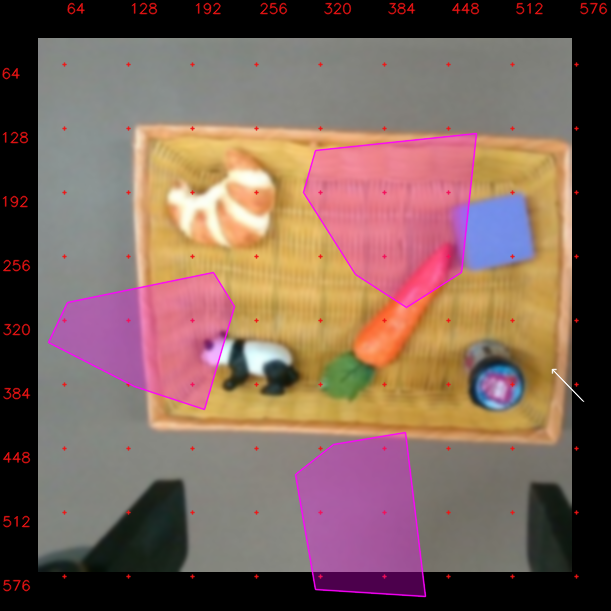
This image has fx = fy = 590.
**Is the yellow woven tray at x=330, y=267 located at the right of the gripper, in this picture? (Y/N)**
N

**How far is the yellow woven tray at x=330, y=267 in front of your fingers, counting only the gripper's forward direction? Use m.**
0.436m

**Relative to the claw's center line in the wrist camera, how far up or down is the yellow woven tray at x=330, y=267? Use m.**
0.054m up

